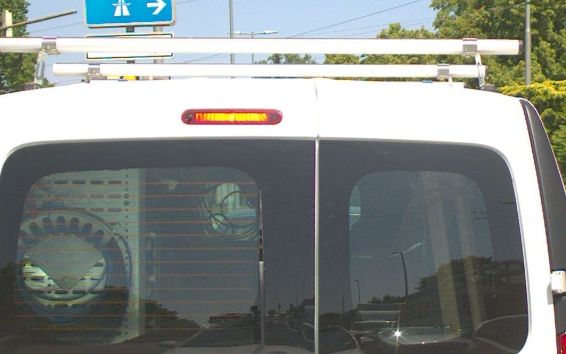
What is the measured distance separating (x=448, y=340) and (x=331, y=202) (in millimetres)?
575

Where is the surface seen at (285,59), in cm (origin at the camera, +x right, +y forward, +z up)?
(1, 468, 28)

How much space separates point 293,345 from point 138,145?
1.93 feet

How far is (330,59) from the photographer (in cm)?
468

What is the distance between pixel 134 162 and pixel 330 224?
0.47m

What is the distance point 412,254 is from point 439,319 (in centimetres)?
21

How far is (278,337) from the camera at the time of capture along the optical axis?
14.4ft

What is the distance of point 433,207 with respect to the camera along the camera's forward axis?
478cm

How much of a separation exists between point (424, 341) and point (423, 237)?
0.98 feet

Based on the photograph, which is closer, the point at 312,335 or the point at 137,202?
the point at 312,335

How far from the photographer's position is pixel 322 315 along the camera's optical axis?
4407mm

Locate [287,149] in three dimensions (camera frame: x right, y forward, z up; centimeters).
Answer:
(1, 445, 6)

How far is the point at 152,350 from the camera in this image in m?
4.84

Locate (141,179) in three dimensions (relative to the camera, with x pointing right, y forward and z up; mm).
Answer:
(-326, 4549, -4)

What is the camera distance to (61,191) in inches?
176

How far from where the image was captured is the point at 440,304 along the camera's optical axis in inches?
194

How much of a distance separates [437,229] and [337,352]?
0.66 meters

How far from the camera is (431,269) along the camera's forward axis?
516 cm

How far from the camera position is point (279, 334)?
437 cm
